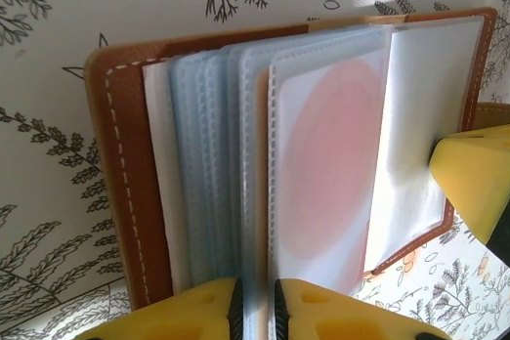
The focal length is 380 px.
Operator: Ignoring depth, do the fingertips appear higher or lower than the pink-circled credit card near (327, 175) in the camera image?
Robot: Lower
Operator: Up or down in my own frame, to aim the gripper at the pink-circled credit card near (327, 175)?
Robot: Up
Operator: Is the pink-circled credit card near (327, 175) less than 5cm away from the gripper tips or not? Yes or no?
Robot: Yes
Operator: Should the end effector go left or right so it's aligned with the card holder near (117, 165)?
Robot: Left
